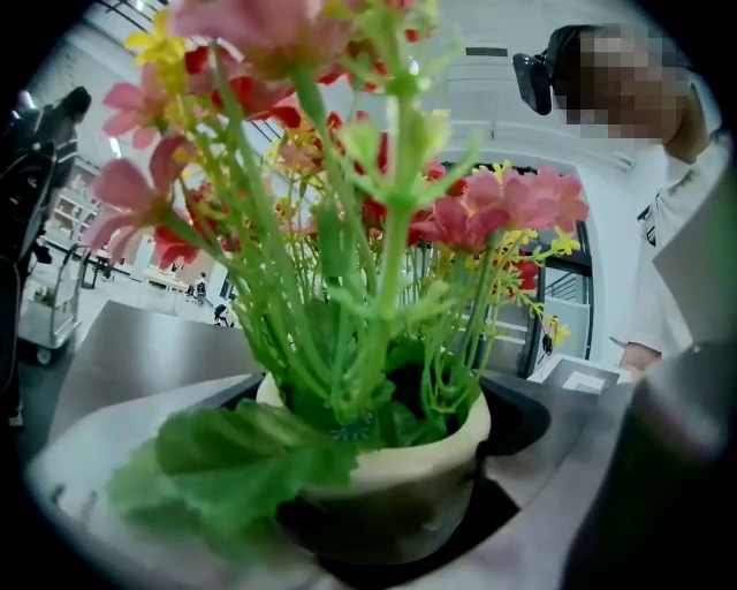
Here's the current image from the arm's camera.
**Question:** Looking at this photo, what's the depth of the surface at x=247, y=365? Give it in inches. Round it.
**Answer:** 22 inches.

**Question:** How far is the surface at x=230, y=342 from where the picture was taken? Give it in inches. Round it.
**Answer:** 27 inches.

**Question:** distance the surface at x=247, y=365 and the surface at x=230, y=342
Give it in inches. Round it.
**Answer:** 9 inches.

